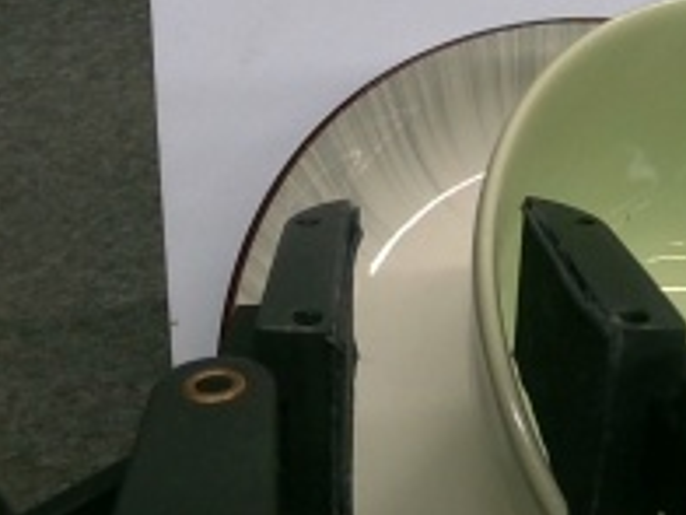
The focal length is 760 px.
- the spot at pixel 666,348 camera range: 73 mm
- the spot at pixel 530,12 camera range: 227 mm
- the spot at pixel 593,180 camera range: 150 mm
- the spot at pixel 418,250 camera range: 175 mm
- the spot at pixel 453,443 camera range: 156 mm
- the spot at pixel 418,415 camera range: 158 mm
